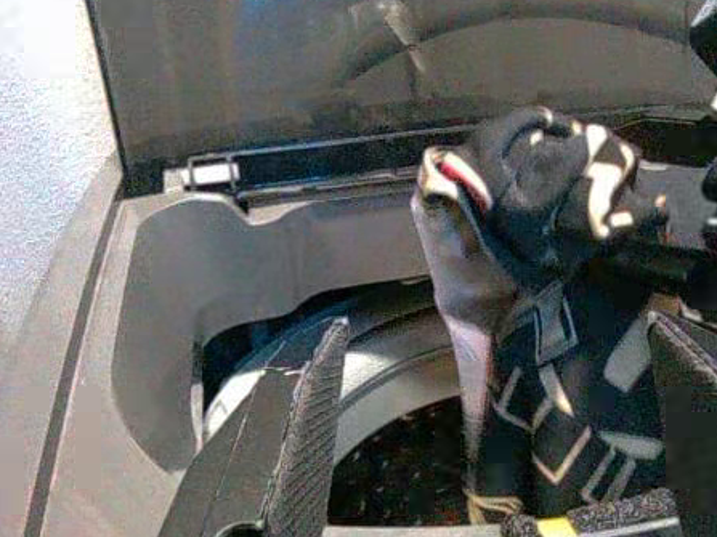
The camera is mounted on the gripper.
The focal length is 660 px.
### What is the depth value of the point at (546, 406)? Use a full sentence.
The point at (546, 406) appears at a camera distance of 267 mm.

### From the camera, how far is the garment @ (547, 185)? Use a full sentence.
The range from the camera to the garment @ (547, 185) is 206 mm.

### Which of the point at (470, 143) or the point at (177, 282) is the shorter distance from the camera? Use a full sentence.
In this photo, of the point at (470, 143) and the point at (177, 282), the one closer to the camera is the point at (470, 143).

### Guess how far the point at (23, 380) is from the lens. Use a full sentence.
The range from the camera to the point at (23, 380) is 226 mm.

### Distance, the point at (470, 143) to the point at (177, 282)? Use a full sentence.
Taking depth into account, the point at (470, 143) and the point at (177, 282) are 210 mm apart.

### Is the point at (149, 165) nearer to the point the photo was taken from than the point at (703, 281)? (Y/N)
N

